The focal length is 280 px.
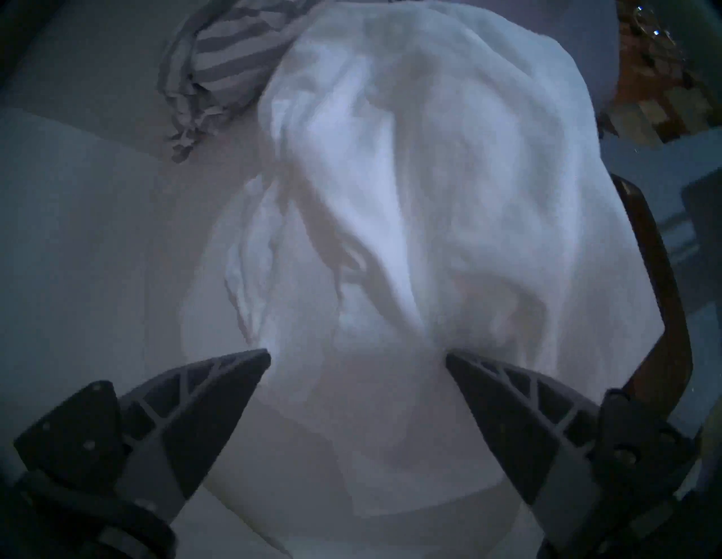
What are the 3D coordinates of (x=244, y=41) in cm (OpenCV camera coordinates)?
(-11.1, -23.0, 22.6)

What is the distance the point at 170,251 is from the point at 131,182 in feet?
0.741

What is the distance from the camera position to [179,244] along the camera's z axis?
0.354 meters

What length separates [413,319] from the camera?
0.348ft

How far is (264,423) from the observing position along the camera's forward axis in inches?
7.67

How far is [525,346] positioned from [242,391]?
0.336 ft

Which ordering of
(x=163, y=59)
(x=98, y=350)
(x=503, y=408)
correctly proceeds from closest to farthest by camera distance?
1. (x=503, y=408)
2. (x=163, y=59)
3. (x=98, y=350)

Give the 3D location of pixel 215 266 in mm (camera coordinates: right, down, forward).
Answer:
(-151, -13, 281)

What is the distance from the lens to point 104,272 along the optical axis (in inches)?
14.71

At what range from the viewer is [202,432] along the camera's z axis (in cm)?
7.1

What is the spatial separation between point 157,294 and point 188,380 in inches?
15.81

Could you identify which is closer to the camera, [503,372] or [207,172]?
[503,372]

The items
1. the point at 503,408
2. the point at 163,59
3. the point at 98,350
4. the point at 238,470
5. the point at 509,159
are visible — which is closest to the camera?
the point at 503,408

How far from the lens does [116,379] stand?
0.338 metres

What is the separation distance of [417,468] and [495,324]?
0.260ft

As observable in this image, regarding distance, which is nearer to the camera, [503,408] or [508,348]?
[503,408]

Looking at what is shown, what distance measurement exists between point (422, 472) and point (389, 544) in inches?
2.10

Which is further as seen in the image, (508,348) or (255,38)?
(255,38)

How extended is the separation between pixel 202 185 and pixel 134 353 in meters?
0.278

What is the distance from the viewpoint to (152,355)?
37.6cm

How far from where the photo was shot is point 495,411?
0.252 ft

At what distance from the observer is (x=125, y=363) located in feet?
1.171

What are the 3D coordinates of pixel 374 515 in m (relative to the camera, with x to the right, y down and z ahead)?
(0.009, 0.129, 0.131)
